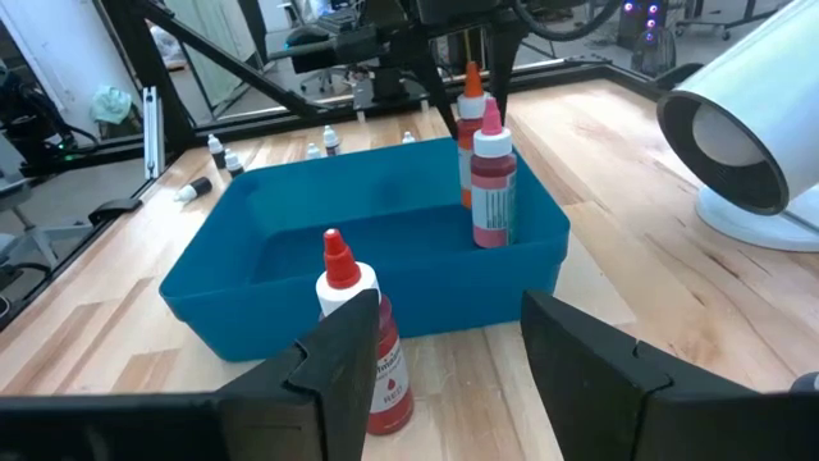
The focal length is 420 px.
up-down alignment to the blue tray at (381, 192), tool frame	52 mm down
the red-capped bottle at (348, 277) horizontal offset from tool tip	34 mm to the left
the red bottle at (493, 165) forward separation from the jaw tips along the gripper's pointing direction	208 mm
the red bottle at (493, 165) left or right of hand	Right
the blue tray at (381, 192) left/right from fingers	37 mm to the left
